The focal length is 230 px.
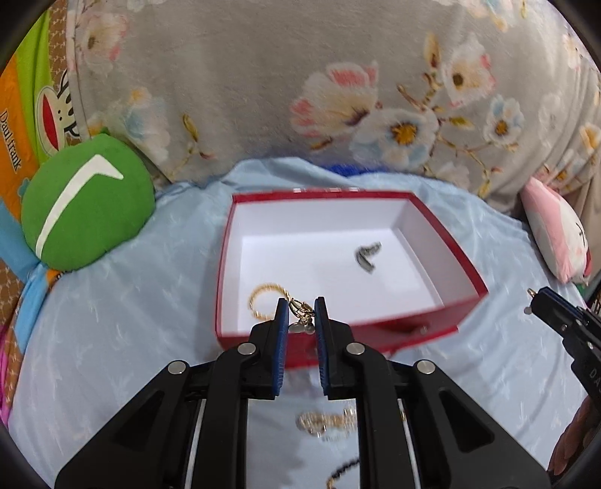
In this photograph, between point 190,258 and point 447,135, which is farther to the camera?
point 447,135

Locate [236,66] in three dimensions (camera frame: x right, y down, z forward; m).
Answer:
(-0.120, -0.329, 0.323)

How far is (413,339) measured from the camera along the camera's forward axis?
0.828 ft

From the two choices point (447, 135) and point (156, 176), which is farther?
point (156, 176)

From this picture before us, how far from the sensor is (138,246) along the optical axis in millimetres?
368

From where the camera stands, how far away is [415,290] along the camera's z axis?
0.335 metres

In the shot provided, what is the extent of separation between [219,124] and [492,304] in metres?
0.643

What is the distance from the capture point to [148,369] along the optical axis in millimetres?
215

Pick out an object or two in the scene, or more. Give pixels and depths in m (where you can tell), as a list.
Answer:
- gold bracelet [262,296]
- gold drop earring [300,314]: 0.129 m
- green cushion [86,203]
- pink pillow [555,236]
- light blue sheet [112,338]: 0.232 m
- black bead bracelet [339,470]

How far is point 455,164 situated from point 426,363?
64.0cm

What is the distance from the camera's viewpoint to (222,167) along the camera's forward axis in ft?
1.634

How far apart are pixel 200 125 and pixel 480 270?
2.158ft

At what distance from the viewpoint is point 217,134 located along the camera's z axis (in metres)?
0.435

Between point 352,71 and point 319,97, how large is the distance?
0.283ft

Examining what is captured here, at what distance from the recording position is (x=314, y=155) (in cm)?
50.5

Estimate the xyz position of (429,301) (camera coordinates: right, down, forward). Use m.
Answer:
(0.206, 0.091, 0.319)

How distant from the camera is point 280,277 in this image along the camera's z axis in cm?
34.5

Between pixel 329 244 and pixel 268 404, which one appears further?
pixel 329 244
